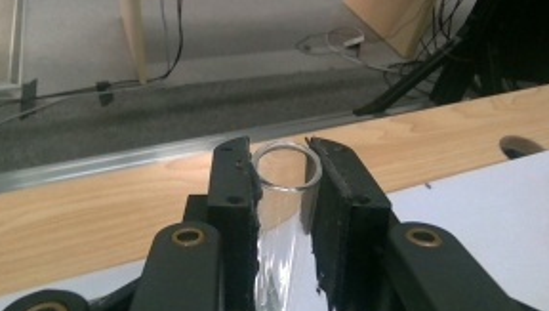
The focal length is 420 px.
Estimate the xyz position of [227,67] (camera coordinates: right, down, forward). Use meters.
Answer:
(-0.192, -0.354, 1.675)

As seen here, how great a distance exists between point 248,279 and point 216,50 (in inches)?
68.97

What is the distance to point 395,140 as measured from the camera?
0.418 metres

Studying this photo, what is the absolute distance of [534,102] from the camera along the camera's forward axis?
0.501 meters

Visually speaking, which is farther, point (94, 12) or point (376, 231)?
point (94, 12)

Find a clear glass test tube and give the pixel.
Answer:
[277,226]

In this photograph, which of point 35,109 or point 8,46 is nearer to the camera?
point 35,109

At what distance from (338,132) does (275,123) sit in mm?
1046

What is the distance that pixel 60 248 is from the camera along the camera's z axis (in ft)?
0.908

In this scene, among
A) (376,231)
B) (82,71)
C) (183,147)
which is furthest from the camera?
(82,71)

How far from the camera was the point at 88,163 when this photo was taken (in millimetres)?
1178

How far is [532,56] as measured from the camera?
4.402 ft

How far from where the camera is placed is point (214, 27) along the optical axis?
1.901m

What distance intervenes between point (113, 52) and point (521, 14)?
1453mm

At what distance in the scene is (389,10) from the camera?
1.926 meters

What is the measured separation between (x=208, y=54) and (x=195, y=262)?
1.742 metres

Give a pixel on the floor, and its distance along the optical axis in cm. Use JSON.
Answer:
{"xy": [115, 128], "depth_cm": 132.8}

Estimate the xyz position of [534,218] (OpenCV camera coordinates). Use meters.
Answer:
(0.201, 0.049, 0.337)

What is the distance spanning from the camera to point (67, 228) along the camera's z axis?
290mm
